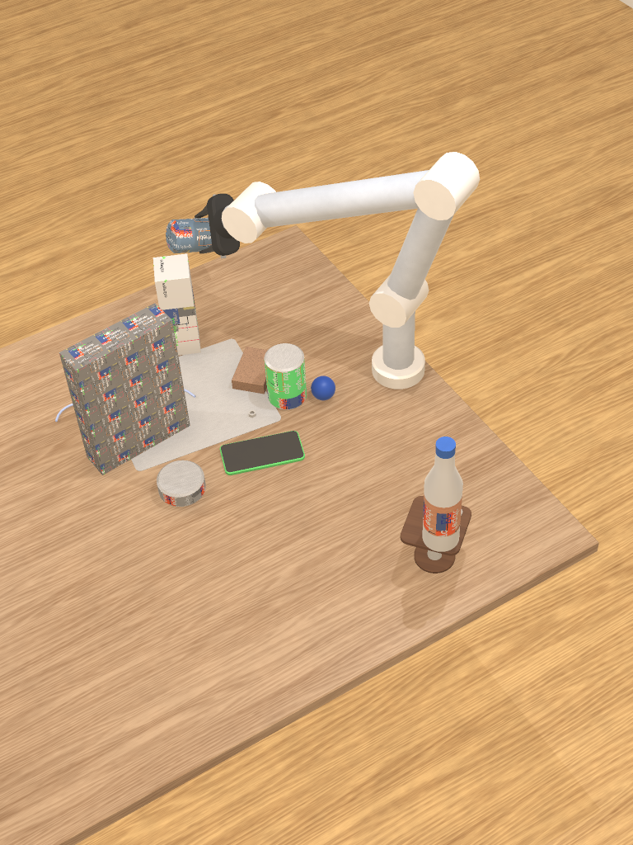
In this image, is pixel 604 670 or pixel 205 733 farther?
pixel 604 670

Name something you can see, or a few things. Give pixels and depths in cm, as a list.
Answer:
- ball (323, 388): 239.4 cm
- can (285, 376): 234.3 cm

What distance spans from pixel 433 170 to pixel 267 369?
1.670 feet

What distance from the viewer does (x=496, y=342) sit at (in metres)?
3.56

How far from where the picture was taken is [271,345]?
8.313 ft

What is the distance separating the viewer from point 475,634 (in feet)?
9.61

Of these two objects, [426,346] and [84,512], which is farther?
[426,346]

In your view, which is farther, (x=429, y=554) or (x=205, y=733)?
(x=429, y=554)

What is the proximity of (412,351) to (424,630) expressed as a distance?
22.71 inches

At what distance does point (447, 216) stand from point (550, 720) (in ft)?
4.08

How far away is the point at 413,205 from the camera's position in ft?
6.92

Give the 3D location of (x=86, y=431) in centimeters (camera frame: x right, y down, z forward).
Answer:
(-40.8, 1.5, 226.3)

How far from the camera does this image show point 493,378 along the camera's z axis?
3.47 metres

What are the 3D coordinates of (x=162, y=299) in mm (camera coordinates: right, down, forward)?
(-290, -231, 2411)

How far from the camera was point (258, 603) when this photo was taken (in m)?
2.13

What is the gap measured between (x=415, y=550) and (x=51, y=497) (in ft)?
2.17

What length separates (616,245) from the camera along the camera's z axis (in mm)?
3810

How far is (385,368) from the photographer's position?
95.66 inches
